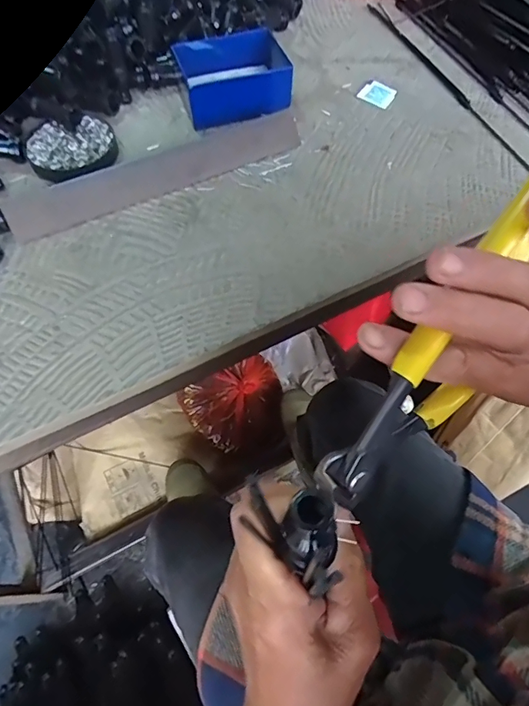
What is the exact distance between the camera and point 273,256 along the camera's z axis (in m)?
0.39

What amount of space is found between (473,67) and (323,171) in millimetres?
264

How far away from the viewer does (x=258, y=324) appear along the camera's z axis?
0.35 metres

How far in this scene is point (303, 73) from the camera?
0.53m

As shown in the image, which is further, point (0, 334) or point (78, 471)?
point (78, 471)

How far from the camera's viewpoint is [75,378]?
1.079ft

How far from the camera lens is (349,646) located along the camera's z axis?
0.611ft

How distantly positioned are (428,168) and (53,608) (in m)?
1.11

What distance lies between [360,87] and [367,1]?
19.5 cm

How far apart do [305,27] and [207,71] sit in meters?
0.19

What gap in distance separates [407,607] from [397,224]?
15.36 inches

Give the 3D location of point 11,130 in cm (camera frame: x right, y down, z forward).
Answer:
(-25.1, -22.1, 44.0)

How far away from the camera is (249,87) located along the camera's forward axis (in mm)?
454

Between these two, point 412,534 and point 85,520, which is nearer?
point 412,534

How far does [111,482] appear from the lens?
3.155ft

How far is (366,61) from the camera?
21.36 inches

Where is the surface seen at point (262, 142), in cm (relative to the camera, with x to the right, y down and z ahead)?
(-0.2, -21.2, 44.7)

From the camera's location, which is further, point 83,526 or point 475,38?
point 83,526

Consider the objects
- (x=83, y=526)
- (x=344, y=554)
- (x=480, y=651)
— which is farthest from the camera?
(x=83, y=526)

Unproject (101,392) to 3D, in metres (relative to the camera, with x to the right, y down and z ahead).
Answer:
(-0.119, 0.029, 0.323)

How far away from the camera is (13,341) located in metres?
0.34

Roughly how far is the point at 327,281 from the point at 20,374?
0.25 meters

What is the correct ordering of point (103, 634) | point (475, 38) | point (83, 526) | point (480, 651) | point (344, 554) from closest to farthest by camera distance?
1. point (344, 554)
2. point (480, 651)
3. point (475, 38)
4. point (103, 634)
5. point (83, 526)
